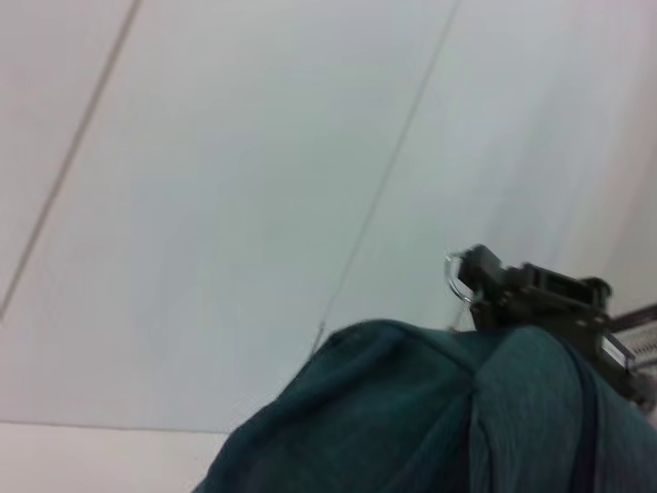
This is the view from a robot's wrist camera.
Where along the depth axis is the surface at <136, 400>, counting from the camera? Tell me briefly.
Looks like 558 millimetres.
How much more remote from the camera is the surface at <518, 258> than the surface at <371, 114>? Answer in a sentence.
The surface at <518, 258> is 424 millimetres farther back.
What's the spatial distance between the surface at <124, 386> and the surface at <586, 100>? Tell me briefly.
roughly 906 millimetres
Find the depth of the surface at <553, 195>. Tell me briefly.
1116 millimetres or so.
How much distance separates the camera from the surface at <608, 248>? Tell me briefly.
1456 millimetres.
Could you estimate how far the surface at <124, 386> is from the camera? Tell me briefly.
545 millimetres.
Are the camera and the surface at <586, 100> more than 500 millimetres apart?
yes
